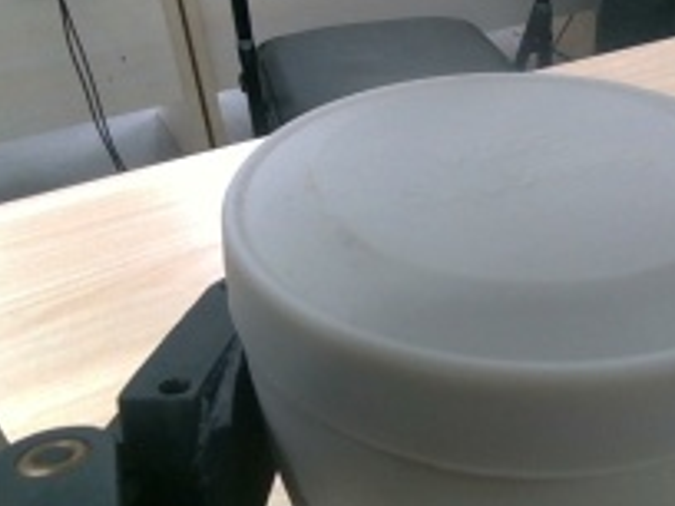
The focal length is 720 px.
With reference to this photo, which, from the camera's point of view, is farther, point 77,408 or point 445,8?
point 445,8

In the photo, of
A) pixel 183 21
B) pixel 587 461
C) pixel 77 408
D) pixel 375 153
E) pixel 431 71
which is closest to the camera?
pixel 587 461

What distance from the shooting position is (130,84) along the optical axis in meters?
1.564

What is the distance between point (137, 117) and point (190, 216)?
1.285 meters

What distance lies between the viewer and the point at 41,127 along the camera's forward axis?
153.3 centimetres

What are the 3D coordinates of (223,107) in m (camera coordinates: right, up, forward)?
(-0.249, 0.326, 1.665)

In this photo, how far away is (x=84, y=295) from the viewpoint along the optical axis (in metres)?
0.398

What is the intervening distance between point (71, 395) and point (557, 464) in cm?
31.5

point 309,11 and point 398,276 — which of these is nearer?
point 398,276

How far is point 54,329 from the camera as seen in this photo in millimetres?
378

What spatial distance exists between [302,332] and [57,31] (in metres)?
1.544

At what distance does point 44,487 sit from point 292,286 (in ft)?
0.095

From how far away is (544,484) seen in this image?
59 mm

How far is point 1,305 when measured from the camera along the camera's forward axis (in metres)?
0.398

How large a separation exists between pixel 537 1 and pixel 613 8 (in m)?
0.411

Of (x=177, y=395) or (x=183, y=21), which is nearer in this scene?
(x=177, y=395)

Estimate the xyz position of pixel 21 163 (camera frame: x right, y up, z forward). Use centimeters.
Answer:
(-71.6, 20.4, 175.1)

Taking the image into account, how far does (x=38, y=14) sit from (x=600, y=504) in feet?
5.080

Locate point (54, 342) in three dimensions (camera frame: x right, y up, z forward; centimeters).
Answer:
(-13.7, -4.4, 36.9)

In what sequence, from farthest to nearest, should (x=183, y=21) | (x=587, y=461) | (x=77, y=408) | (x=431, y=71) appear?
(x=183, y=21), (x=431, y=71), (x=77, y=408), (x=587, y=461)

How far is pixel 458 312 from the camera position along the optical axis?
5.8 cm

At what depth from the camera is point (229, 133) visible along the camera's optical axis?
169.1 cm

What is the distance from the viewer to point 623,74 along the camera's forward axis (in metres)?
0.570
